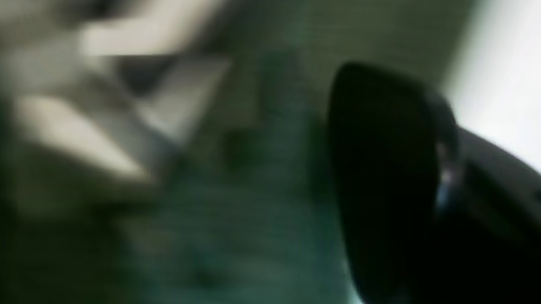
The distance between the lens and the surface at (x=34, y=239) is 11.6 cm.
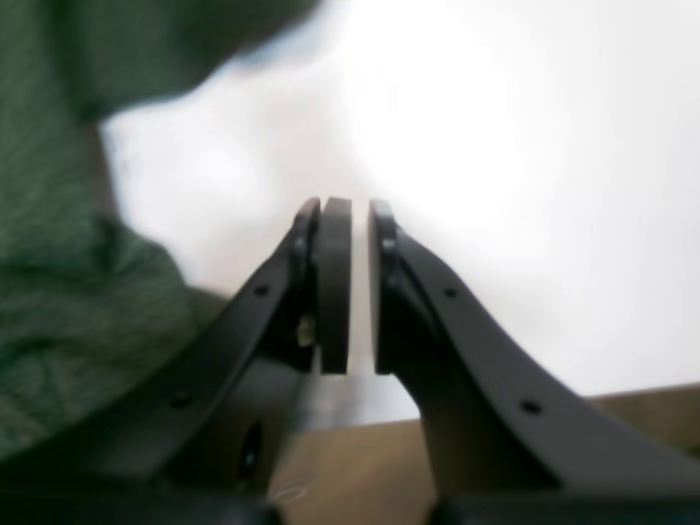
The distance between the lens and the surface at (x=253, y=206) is 13.9 cm.
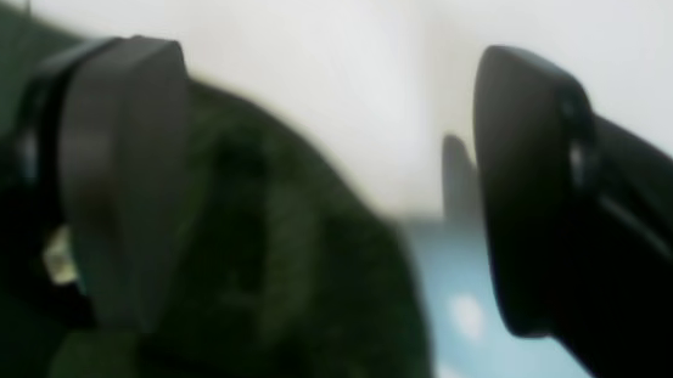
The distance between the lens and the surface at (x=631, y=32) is 20.0 cm.
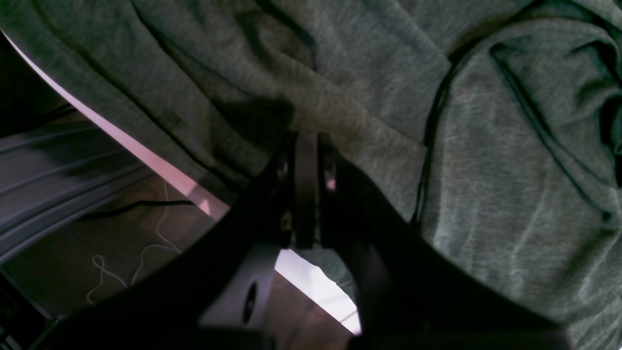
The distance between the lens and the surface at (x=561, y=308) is 15.2 cm.
